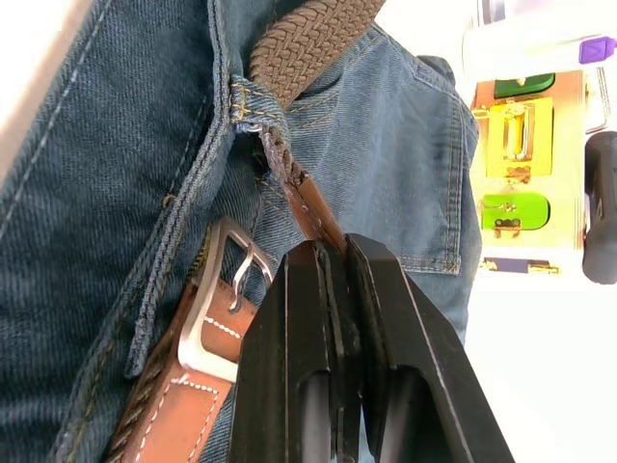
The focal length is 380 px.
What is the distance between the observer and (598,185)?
1.368ft

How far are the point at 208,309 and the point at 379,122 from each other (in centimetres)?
17.6

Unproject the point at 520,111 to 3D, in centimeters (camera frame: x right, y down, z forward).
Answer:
(25.1, -13.9, 44.6)

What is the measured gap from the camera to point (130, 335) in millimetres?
89

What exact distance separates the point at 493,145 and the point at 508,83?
83 millimetres

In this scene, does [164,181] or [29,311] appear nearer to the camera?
[29,311]

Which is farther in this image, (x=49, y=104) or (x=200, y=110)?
(x=200, y=110)

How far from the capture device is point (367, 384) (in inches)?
2.46

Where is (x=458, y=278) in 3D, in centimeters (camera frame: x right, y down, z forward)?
(10.7, 3.6, 27.0)

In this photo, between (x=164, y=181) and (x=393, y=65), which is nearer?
(x=164, y=181)

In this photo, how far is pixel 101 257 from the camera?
0.286ft

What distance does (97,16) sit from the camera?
0.087 meters

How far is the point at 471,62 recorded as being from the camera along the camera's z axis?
438mm

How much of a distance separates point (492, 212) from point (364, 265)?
16.50 inches

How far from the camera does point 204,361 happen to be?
93 millimetres

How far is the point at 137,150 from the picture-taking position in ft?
0.309

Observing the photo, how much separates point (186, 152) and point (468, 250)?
228 mm

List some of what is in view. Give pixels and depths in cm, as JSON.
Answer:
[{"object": "braided belt", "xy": [307, 44], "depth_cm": 12.4}, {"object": "buckle", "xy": [218, 289], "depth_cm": 10.1}]
